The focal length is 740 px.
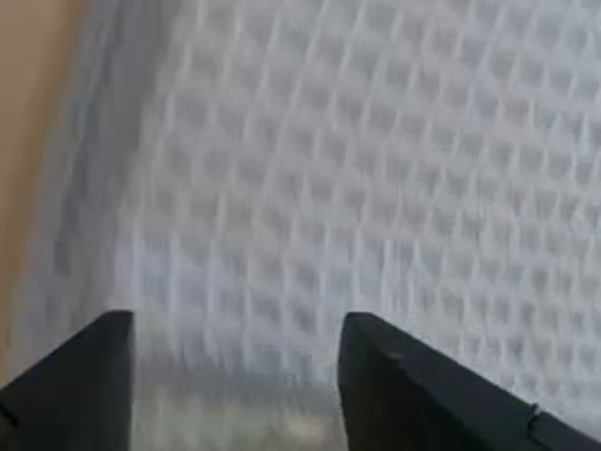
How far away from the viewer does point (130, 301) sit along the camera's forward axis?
125mm

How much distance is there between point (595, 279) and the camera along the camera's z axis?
6.79 inches

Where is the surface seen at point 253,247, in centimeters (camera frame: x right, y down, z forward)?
(-0.9, 0.4, 13.4)

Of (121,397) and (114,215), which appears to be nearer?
(121,397)

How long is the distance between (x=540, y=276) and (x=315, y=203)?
0.187ft

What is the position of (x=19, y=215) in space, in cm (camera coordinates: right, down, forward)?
(-4.5, -0.2, 11.3)

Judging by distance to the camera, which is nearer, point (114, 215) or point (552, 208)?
point (114, 215)

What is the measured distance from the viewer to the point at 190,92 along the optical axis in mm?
121

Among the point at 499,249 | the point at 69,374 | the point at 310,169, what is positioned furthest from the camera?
the point at 499,249

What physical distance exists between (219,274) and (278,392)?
0.028 metres

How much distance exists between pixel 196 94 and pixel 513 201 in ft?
0.233

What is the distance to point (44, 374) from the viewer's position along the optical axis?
0.077 m

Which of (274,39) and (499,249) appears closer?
(274,39)

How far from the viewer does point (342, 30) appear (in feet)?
0.429

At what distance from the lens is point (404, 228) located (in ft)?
0.482

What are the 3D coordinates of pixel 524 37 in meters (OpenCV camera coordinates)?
(0.041, -0.036, 0.148)

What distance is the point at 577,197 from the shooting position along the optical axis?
0.538 ft

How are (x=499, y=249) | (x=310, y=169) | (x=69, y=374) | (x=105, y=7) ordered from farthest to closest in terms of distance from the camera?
1. (x=499, y=249)
2. (x=310, y=169)
3. (x=105, y=7)
4. (x=69, y=374)

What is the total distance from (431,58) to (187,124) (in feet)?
0.157

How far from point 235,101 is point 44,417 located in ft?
0.235

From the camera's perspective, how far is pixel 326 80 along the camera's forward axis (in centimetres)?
13.2

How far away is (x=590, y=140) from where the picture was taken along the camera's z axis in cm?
16.1

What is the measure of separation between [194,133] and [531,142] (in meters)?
0.070
